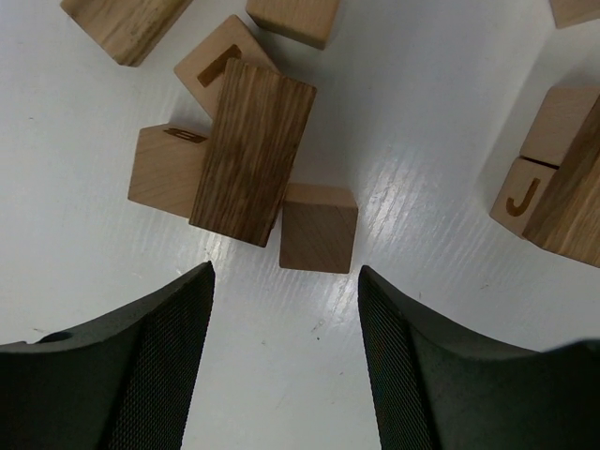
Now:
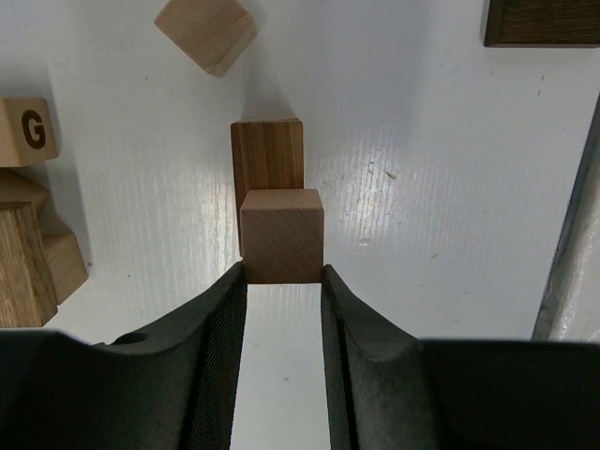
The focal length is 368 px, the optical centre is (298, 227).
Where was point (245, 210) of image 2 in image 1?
moved
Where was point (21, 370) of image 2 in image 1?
on the gripper
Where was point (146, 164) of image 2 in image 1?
[420, 98]
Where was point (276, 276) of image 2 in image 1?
moved
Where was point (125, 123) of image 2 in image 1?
[424, 40]
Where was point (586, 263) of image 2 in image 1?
out of view
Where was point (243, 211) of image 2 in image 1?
moved
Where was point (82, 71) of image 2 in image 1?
out of view
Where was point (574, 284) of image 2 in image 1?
out of view
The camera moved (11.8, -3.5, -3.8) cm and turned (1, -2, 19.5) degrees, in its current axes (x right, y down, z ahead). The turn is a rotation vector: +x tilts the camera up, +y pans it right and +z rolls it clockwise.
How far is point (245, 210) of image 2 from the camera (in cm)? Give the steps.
Same point in image 1: it moved, so can't triangulate
Depth ≈ 13.2 cm
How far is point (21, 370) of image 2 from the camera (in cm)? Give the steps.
Same point in image 1: it moves with the camera, so can't triangulate
Depth ≈ 3.3 cm
